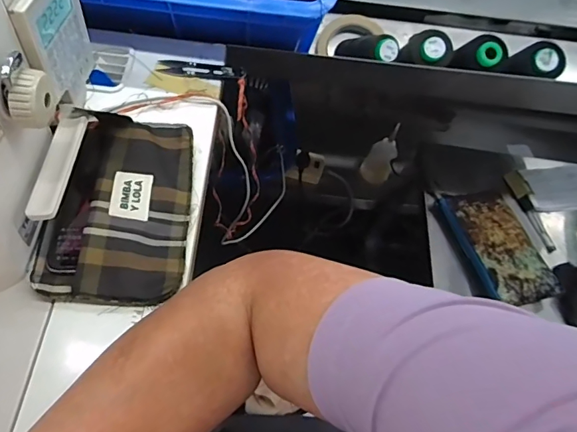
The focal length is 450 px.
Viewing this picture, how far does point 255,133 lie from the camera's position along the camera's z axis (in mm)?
1000

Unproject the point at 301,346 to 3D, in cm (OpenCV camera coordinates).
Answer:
(0.7, 8.0, 28.3)

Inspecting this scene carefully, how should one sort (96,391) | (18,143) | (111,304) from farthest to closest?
(111,304) > (18,143) > (96,391)

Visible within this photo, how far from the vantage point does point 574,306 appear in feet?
2.478

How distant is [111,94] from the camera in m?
0.480

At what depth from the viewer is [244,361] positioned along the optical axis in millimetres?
312

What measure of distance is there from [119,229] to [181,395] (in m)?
0.163

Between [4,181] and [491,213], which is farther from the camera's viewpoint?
[491,213]

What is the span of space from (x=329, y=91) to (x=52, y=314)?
901 mm

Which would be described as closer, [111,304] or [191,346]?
[191,346]

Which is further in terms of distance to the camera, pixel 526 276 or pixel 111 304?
pixel 526 276

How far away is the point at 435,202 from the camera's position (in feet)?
2.642

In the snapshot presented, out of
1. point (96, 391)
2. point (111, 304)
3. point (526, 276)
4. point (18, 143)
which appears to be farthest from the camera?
point (526, 276)

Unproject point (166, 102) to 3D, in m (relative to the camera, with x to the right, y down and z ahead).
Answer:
(-0.135, -0.125, 0.489)

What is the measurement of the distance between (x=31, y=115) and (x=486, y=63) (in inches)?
21.15

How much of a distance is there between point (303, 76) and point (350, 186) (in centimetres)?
28.4

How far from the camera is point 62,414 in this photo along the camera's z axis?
0.281m

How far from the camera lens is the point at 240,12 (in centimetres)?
49.3

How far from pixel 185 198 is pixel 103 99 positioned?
0.512 ft

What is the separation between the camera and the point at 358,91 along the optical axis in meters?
1.137

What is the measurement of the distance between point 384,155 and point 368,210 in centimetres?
15.8

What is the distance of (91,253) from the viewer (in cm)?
37.2

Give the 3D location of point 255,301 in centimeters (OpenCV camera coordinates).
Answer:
(-2.3, 5.8, 30.8)
